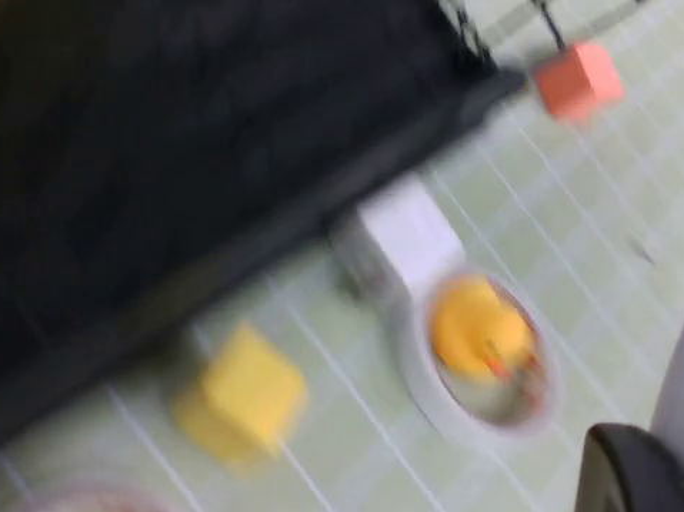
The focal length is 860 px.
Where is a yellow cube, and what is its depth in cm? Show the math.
Location: (242, 405)
Edges: (206, 448), (286, 359)
Size in pixels = sqrt((286 - 206)**2 + (448 - 359)**2) = 120 px
True size ~ 5.1 cm
Distance = focal length * true size / size in pixels = 860 * 5.1 / 120 = 36.5 cm
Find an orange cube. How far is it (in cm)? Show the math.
Location: (577, 83)
Edges: (544, 103), (612, 62)
Size in pixels = sqrt((612 - 544)**2 + (103 - 62)**2) = 79 px
True size ~ 5.3 cm
Distance = focal length * true size / size in pixels = 860 * 5.3 / 79 = 57.7 cm
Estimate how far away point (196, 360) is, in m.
0.39
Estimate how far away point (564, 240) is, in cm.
56.0
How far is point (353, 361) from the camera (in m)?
0.43
